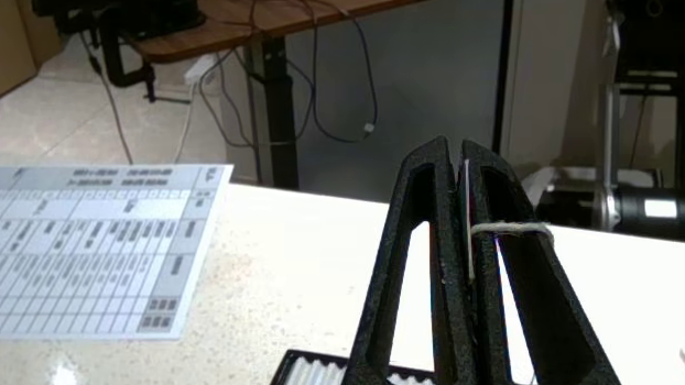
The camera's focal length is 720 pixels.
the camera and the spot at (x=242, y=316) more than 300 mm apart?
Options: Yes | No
Yes
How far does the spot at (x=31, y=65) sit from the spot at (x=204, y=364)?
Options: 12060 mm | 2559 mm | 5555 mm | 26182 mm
2559 mm
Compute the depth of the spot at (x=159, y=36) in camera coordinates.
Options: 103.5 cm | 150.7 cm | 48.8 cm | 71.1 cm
103.5 cm
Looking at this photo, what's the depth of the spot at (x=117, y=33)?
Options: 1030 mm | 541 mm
1030 mm
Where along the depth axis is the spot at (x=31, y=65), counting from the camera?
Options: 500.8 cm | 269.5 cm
269.5 cm
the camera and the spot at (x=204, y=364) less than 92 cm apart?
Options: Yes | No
Yes
